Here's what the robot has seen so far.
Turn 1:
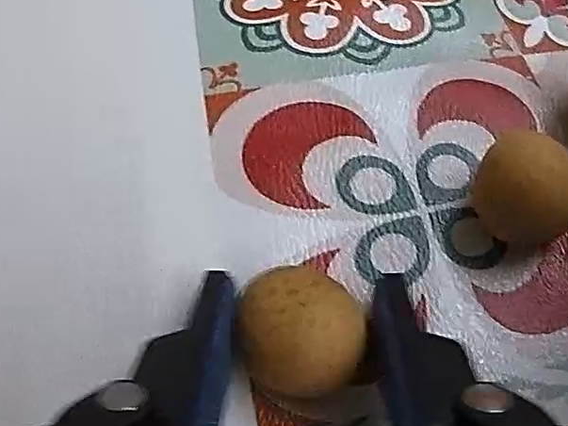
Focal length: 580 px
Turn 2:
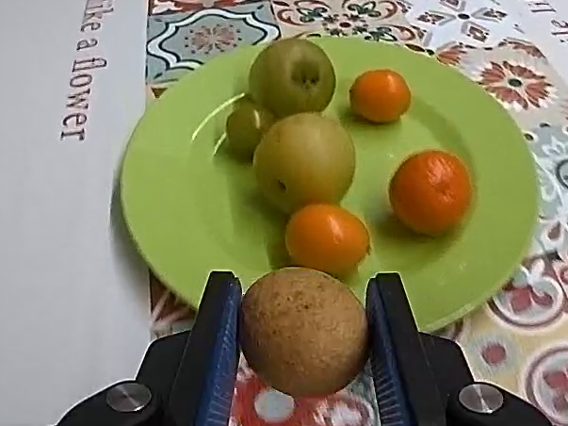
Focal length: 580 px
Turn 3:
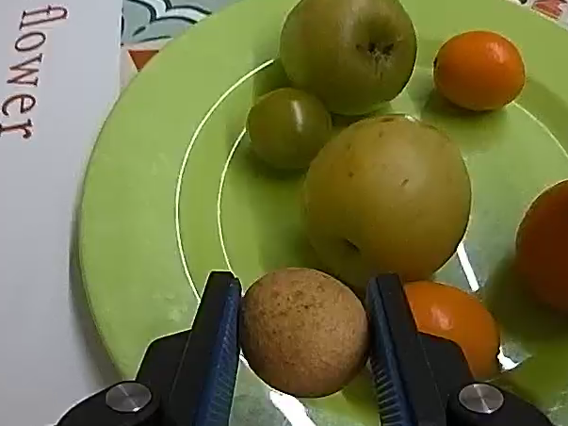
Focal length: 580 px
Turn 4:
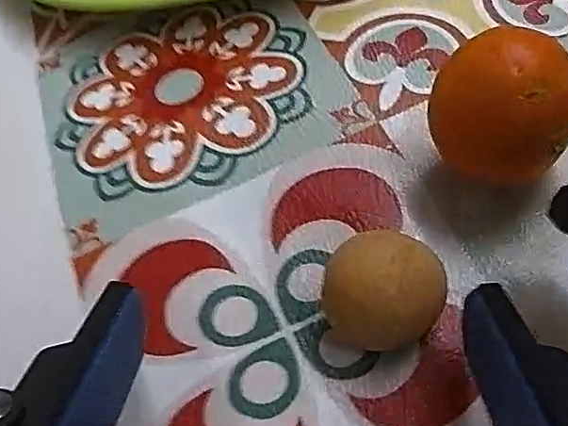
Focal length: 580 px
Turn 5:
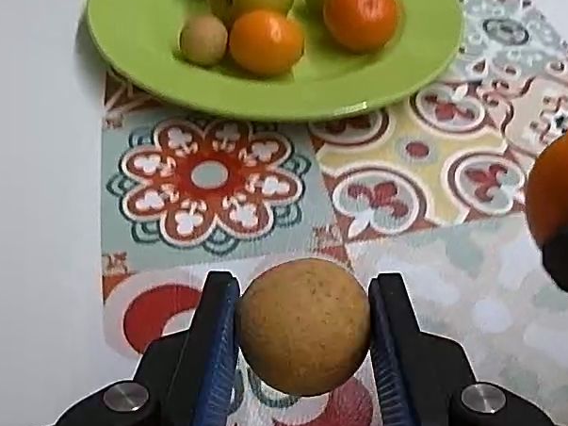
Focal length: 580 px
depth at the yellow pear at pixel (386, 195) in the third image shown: 6 inches.
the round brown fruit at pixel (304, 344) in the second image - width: 1 inch.
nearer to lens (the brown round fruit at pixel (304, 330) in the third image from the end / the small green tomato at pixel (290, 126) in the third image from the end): The brown round fruit.
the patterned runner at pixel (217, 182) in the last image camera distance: 10 inches.
